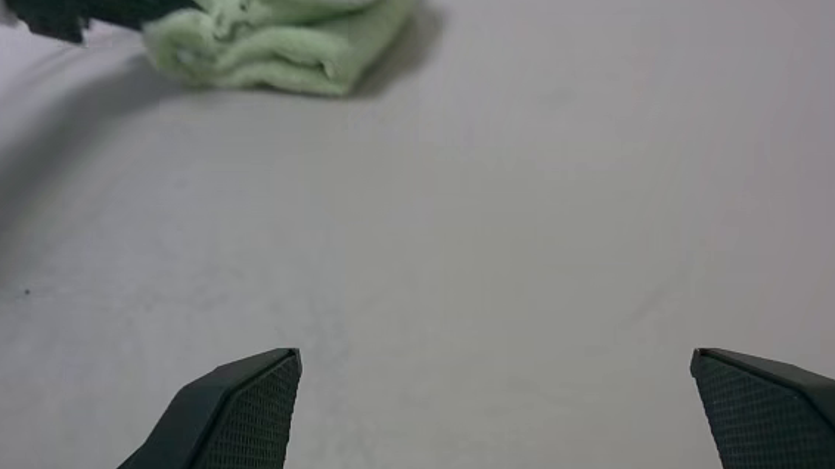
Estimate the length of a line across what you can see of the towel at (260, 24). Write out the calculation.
Physical size ~ 15.8 cm
Endpoints: (148, 24), (406, 24)
Size in the image = 406 - 148 = 258 px
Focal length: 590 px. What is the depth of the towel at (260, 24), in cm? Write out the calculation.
Depth = focal length * physical size / size in the image = 590 * 15.8 / 258 = 36.1 cm
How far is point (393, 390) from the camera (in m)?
0.206
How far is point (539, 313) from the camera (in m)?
0.214
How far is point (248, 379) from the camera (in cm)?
8.2
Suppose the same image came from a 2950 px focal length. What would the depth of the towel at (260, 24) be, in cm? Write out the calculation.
Depth = focal length * physical size / size in the image = 2950 * 15.8 / 258 = 180.7 cm
